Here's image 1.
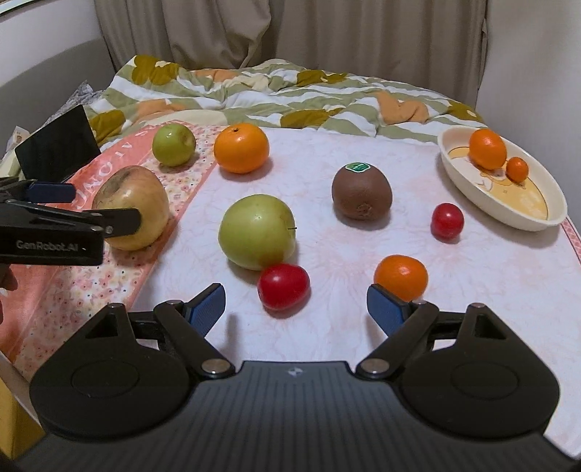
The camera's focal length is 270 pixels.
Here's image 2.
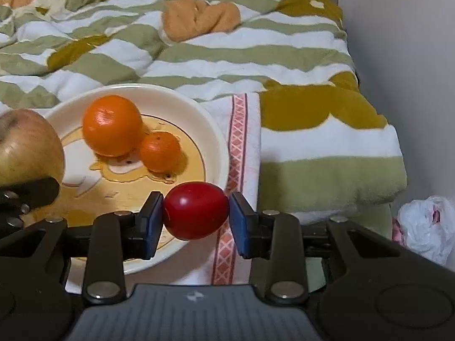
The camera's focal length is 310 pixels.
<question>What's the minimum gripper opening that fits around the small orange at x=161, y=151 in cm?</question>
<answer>Approx. 3.7 cm</answer>
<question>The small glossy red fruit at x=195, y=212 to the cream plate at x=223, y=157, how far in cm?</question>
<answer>Approx. 12.2 cm</answer>
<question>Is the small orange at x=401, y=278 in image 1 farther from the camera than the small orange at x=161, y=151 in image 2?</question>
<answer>No</answer>
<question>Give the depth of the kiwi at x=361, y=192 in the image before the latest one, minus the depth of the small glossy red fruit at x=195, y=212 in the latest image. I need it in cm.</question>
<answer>8.2 cm</answer>
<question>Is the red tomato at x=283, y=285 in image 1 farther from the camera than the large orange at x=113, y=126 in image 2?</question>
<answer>No</answer>
